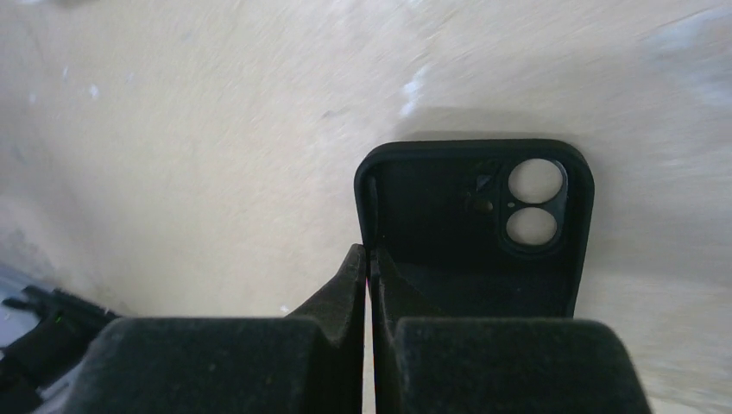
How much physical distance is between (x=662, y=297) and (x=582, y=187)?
5.1 centimetres

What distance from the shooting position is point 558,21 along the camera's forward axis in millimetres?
100

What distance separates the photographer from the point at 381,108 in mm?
135

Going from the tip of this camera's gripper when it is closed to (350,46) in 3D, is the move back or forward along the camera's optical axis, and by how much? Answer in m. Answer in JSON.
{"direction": "back", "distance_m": 0.021}

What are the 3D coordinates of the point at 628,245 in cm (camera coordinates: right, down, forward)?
(8.4, 1.1, 12.2)

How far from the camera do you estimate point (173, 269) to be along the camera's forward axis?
0.275 meters

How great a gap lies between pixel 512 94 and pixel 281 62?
0.282 ft

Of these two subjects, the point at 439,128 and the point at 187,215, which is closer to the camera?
the point at 439,128

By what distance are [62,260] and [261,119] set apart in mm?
351

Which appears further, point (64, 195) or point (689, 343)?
point (64, 195)

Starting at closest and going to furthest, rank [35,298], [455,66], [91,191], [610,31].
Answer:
[610,31]
[455,66]
[91,191]
[35,298]

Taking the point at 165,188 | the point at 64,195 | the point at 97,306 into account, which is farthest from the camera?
the point at 97,306

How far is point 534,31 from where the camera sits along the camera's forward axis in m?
0.103

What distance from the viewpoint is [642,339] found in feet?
0.450

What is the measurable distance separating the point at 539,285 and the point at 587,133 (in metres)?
0.057

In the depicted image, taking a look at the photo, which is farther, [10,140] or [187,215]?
[10,140]

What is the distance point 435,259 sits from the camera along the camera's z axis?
15.0cm

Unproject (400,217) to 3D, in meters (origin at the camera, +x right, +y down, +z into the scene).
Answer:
(0.011, 0.002, 0.148)

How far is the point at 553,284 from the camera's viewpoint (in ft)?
0.444

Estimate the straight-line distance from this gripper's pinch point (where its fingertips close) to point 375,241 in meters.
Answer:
0.008

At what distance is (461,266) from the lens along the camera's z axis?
14.7 cm

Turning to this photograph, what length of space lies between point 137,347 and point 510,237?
0.410 feet

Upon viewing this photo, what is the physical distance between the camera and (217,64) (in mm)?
158

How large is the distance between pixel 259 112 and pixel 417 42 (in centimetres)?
7.7

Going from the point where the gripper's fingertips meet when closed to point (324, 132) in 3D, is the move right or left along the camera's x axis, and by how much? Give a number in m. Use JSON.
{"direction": "left", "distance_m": 0.018}

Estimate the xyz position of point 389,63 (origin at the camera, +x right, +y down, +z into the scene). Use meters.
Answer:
(0.006, -0.050, 0.126)

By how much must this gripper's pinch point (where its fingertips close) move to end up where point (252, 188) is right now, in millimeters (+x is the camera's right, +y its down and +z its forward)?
(-59, -28, 39)
